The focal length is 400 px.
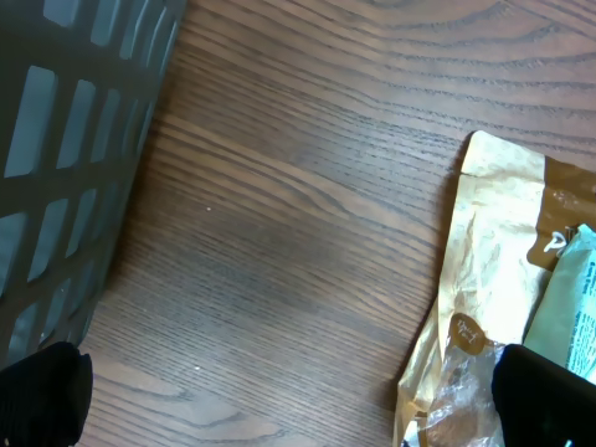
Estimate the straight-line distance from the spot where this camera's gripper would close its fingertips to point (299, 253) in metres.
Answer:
0.151

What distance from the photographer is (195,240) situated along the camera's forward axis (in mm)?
244

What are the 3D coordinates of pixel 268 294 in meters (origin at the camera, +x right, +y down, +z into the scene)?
(-0.018, 0.044, 0.250)

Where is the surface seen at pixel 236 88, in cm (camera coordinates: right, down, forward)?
(-3.5, -7.7, 22.8)

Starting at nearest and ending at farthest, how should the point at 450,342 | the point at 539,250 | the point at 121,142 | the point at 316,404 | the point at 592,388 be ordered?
the point at 592,388
the point at 121,142
the point at 539,250
the point at 450,342
the point at 316,404

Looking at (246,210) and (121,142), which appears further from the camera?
(246,210)

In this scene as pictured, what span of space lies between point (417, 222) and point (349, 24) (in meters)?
0.119

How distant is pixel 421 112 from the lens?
23.1 cm

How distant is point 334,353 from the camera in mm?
257

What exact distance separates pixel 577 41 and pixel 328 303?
0.201m

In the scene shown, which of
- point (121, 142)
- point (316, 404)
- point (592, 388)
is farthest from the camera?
point (316, 404)

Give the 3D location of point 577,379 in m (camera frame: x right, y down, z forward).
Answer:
(0.052, 0.029, 0.076)

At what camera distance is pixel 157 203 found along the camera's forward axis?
24.0cm

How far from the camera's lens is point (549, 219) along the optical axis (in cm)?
22.1

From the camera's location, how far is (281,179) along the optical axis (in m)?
0.237

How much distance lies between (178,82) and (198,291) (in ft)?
0.411

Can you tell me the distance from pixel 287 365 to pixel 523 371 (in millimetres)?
192

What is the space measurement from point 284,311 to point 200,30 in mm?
172

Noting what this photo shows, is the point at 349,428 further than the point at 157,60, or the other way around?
the point at 349,428

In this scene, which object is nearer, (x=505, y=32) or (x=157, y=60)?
(x=157, y=60)

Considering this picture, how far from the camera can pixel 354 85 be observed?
0.228 meters

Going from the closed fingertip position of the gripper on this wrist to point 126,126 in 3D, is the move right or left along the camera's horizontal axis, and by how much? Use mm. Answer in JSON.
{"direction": "left", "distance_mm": 76}

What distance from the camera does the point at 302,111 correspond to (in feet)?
0.756

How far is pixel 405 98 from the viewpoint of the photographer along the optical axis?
229 millimetres

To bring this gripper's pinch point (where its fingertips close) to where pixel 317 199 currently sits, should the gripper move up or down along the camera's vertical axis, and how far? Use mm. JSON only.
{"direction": "up", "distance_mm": 48}

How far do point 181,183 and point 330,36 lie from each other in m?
0.119

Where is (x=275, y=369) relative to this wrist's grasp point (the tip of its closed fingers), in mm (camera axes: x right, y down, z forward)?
(-9, 60, 164)
